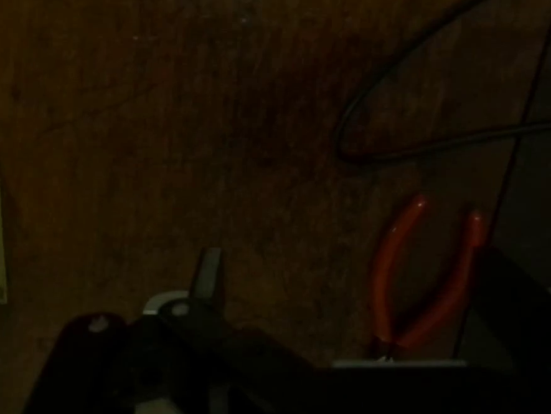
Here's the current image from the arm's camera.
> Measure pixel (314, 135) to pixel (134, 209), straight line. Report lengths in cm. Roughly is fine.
Around 10 centimeters
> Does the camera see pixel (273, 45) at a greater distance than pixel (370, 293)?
Nope
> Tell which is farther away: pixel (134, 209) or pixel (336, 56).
Pixel (134, 209)
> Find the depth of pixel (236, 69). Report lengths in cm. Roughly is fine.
Around 22 centimeters
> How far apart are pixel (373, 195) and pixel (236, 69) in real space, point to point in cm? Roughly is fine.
Around 9 centimeters
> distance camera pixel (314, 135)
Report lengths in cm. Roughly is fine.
Around 22 centimeters
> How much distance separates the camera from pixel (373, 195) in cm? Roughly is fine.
Around 23 centimeters
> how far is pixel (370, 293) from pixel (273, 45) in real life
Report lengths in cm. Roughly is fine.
Around 13 centimeters
